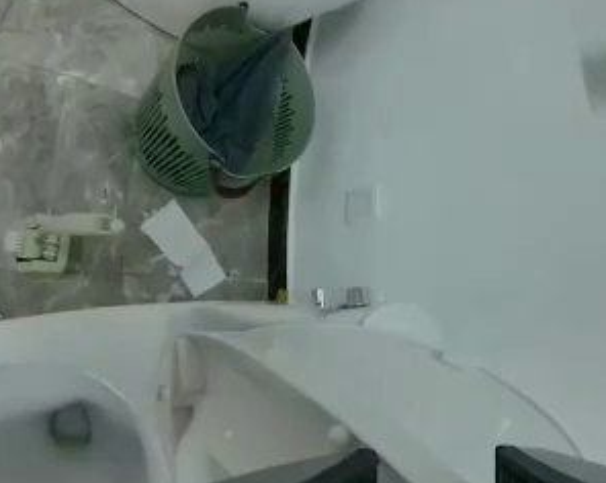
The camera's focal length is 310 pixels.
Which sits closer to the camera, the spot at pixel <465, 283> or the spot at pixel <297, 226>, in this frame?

The spot at pixel <465, 283>.

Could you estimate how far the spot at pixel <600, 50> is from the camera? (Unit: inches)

15.1 in.

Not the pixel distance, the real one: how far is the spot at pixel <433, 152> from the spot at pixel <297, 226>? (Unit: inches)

17.3 in.

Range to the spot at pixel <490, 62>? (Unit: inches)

22.2 in.

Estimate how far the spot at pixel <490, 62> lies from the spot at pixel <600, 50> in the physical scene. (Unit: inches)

9.3 in.

